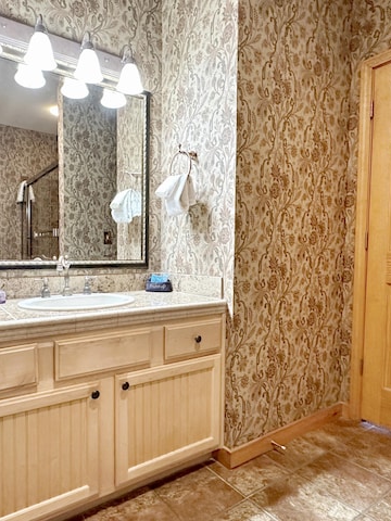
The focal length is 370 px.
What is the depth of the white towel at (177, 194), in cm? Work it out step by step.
Endpoints: (176, 174), (175, 215)
Real size: about 21.2 cm
Size in the image = sqrt((176 - 175)^2 + (215 - 174)^2) = 41 px
Distance = focal length * real size / size in the image = 370 * 21.2 / 41 = 191.3 cm
